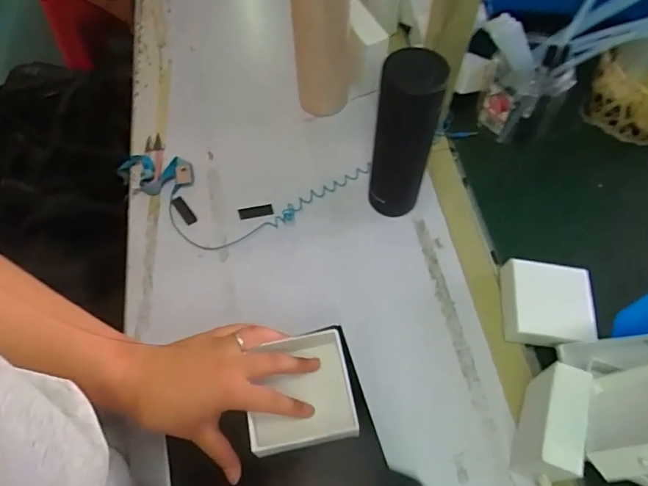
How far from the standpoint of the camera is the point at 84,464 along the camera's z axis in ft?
0.84

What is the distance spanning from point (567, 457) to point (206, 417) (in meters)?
0.29

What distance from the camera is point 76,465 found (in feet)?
0.83

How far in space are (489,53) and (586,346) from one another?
426 mm

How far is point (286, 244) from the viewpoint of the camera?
23.82 inches

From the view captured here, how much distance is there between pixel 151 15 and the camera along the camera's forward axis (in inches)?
32.44

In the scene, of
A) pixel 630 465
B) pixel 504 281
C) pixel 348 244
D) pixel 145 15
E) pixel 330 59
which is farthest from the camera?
pixel 145 15

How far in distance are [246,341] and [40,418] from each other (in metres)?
0.19

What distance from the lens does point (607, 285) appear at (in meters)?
0.81

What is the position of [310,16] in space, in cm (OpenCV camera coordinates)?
(-1.8, -30.8, 65.0)

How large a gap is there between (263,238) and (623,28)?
50.1cm

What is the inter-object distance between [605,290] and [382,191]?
49.2cm

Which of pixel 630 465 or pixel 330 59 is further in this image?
pixel 330 59

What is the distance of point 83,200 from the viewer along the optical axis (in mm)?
716

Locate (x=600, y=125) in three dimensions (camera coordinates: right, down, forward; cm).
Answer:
(41.2, -17.5, 71.2)

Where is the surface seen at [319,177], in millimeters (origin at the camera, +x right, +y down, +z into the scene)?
(-6, -86, 627)

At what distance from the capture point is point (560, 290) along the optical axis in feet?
1.74

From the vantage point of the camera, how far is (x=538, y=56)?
25.61 inches

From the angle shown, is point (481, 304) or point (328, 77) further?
point (328, 77)

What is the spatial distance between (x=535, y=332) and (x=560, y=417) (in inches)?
4.53

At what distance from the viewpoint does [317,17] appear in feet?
2.11

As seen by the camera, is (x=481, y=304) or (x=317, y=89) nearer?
(x=481, y=304)

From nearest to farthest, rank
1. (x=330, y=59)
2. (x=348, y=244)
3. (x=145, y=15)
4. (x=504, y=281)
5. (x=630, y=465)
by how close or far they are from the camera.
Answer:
(x=630, y=465)
(x=504, y=281)
(x=348, y=244)
(x=330, y=59)
(x=145, y=15)
